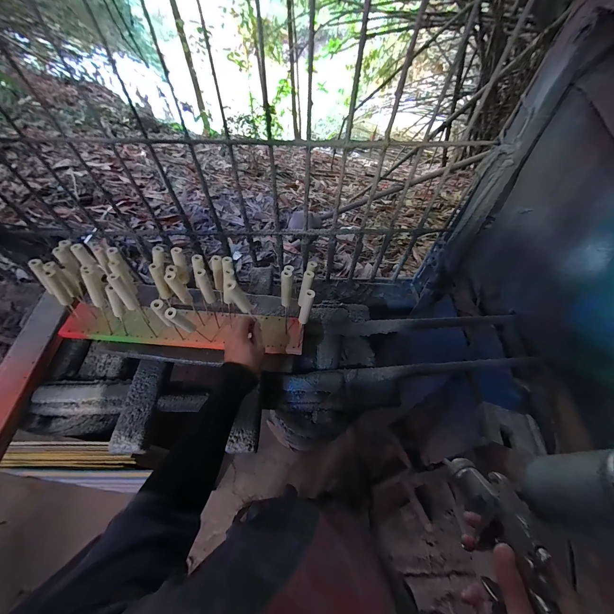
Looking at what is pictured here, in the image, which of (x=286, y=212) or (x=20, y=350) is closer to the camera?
(x=20, y=350)

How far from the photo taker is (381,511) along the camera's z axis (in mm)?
1160

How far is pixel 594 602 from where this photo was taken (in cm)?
55.6

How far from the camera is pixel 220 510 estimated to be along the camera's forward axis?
120.8cm

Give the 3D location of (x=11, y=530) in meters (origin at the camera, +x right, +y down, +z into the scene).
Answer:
(-1.278, 0.967, 1.190)

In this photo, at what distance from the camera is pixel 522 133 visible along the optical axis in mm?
665

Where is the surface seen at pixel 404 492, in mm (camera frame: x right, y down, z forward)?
(416, 793, 1177)

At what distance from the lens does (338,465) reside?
4.185ft

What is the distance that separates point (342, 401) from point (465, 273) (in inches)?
28.19

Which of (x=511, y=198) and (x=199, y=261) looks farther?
(x=511, y=198)

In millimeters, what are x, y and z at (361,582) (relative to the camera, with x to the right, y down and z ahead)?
(63, 320, 319)

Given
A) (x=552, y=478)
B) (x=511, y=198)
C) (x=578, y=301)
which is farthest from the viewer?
(x=511, y=198)

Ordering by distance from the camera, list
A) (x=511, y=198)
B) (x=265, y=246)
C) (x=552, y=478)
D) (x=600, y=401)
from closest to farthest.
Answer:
(x=552, y=478) < (x=600, y=401) < (x=511, y=198) < (x=265, y=246)

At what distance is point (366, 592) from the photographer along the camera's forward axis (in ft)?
1.014

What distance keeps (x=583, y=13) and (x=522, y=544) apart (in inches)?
34.04

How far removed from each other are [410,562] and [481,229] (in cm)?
120.8

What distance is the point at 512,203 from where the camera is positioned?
79.5 cm

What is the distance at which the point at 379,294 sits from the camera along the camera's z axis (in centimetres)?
133.2

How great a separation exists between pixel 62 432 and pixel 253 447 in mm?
546

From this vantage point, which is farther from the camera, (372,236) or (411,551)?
(372,236)

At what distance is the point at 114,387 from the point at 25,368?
232 millimetres

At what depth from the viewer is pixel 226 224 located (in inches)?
100.31

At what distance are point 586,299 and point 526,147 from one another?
0.395 metres
